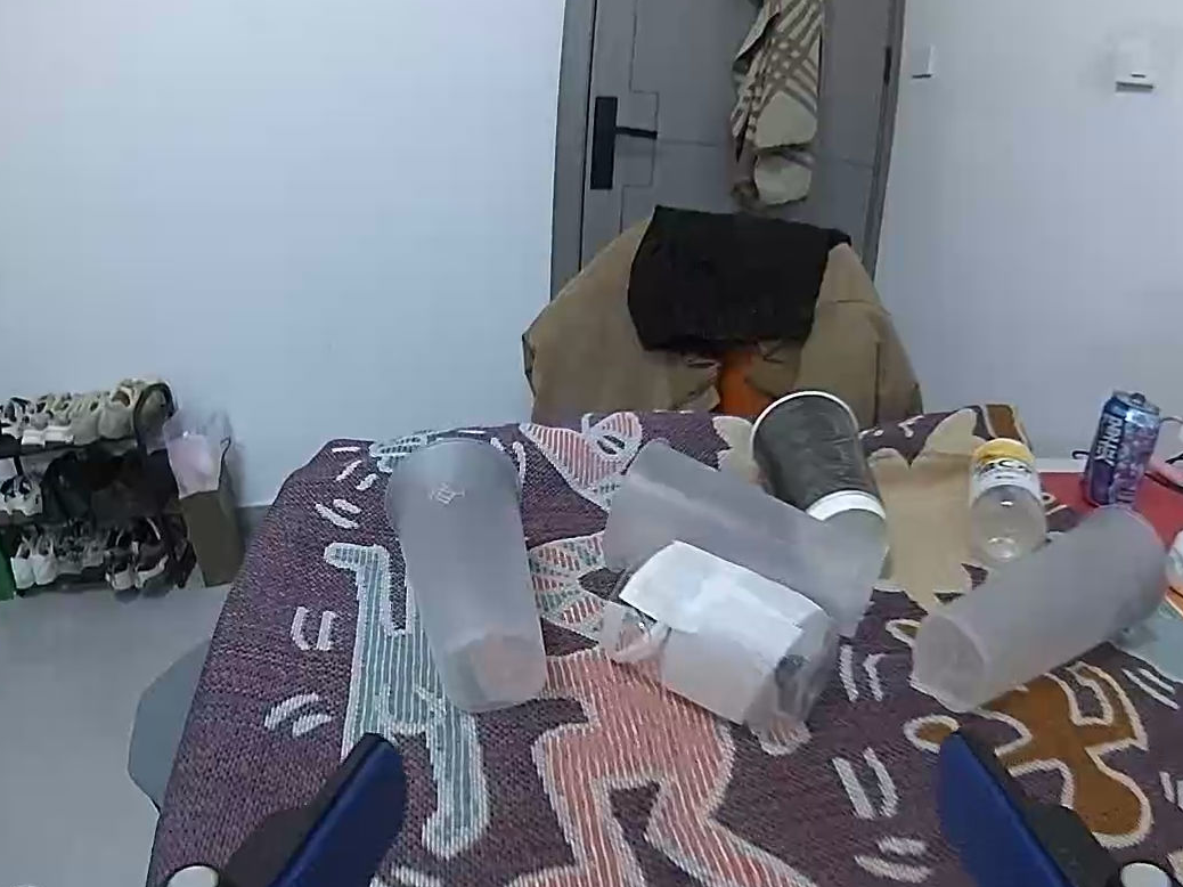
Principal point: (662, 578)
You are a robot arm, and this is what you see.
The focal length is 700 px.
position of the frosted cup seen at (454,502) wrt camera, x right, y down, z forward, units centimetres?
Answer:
(-12.0, -2.5, 38.2)
